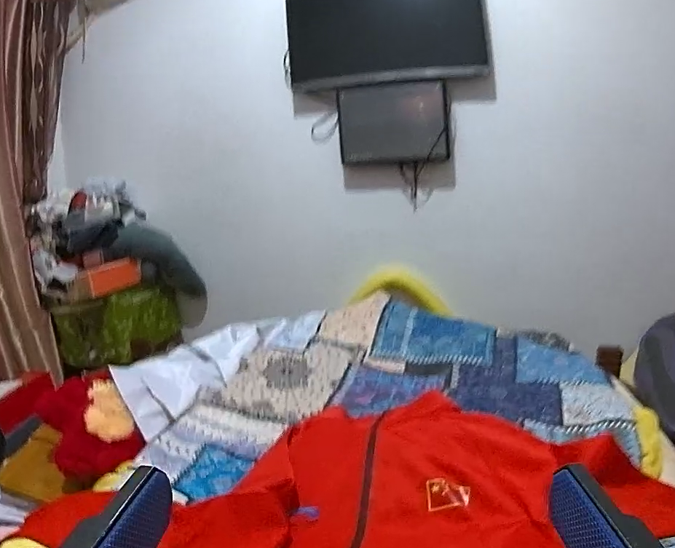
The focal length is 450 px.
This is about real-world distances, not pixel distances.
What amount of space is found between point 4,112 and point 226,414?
6.284 feet

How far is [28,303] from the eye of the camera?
5.345 ft

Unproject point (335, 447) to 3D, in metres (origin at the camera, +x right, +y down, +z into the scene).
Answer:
(-0.005, 0.250, 0.611)

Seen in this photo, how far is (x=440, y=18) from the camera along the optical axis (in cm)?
142.7

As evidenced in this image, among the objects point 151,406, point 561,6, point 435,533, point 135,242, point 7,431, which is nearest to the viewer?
point 435,533

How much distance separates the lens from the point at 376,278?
177.1cm

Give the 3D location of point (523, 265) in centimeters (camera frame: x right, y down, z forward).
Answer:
(70.5, -4.4, 160.7)

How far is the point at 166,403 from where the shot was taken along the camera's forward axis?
31.95 inches

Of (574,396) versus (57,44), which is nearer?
(574,396)

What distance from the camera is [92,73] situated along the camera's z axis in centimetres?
191.7

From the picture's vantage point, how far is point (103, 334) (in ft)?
5.34

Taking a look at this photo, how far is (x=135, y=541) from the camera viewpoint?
3.17 inches

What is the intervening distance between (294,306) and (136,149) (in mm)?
1081

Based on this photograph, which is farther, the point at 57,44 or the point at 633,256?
the point at 57,44

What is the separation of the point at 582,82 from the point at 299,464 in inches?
62.88

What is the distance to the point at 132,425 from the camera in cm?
74.4

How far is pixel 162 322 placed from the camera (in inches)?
74.10

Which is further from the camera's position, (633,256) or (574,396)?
(633,256)

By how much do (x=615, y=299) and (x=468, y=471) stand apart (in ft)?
4.58

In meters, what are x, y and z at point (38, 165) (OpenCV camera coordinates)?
(-1.519, -0.605, 1.876)

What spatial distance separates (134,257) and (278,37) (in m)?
1.08

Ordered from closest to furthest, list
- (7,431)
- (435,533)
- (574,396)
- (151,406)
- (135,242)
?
1. (435,533)
2. (574,396)
3. (151,406)
4. (7,431)
5. (135,242)

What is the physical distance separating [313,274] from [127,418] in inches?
46.19
